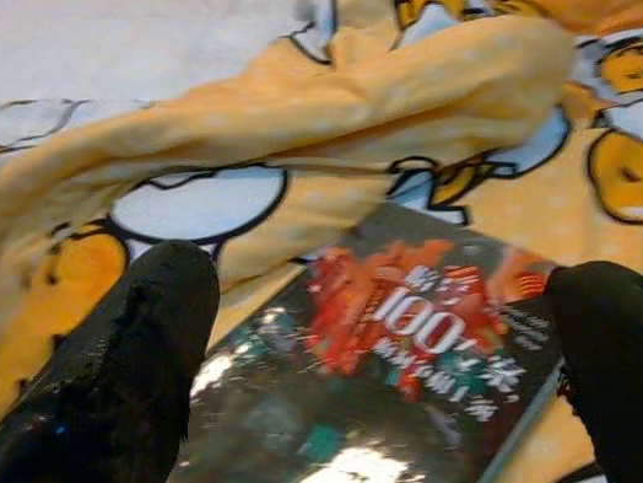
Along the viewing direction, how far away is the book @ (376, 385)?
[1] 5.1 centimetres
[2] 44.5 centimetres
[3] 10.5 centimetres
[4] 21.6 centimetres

4

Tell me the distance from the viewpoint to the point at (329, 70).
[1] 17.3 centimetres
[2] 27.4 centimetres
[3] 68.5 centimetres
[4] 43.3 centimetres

4

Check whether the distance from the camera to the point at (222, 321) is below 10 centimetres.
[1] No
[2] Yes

1

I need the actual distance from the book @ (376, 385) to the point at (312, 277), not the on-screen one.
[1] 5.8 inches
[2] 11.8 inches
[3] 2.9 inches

3

